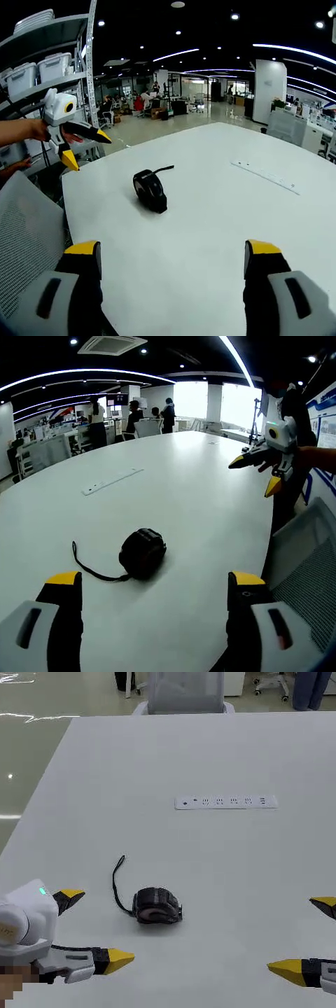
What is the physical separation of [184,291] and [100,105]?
5.255 metres

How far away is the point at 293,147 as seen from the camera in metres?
0.673

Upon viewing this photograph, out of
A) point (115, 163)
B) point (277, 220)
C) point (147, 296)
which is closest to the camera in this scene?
point (147, 296)

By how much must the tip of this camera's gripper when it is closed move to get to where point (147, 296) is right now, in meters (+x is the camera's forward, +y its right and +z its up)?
(0.047, -0.044, -0.139)

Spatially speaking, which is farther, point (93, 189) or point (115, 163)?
point (115, 163)

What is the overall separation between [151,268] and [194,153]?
0.478 meters

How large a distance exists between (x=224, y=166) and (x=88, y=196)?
469mm

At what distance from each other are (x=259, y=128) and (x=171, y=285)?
4.679 meters

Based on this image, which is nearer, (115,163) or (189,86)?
(115,163)

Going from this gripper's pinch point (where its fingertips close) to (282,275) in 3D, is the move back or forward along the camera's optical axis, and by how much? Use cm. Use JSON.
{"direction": "back", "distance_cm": 7.4}

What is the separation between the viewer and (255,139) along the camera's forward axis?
0.763m

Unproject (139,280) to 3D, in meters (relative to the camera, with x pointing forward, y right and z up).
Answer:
(0.197, -0.052, -0.191)

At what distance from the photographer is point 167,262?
0.747ft

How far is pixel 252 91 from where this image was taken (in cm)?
447.6

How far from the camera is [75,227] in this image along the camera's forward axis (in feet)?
0.975

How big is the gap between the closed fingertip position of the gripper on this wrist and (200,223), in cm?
19.9

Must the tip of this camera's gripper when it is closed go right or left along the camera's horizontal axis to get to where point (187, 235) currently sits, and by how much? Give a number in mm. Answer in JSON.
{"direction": "right", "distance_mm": 30}

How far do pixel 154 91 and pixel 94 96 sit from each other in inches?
196.40

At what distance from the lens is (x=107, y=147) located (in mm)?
2875

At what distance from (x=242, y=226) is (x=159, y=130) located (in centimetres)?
345.1

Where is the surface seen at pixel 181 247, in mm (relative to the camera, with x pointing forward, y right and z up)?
(255, 25, -152)

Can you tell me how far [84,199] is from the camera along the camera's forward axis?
1.276ft

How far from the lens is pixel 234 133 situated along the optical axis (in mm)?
850

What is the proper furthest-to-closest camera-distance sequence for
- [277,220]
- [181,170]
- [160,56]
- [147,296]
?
[160,56] → [181,170] → [277,220] → [147,296]

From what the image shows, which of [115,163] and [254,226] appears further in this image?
[115,163]

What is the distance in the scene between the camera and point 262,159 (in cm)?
54.8

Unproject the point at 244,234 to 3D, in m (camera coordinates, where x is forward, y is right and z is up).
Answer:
(0.260, 0.161, -0.140)
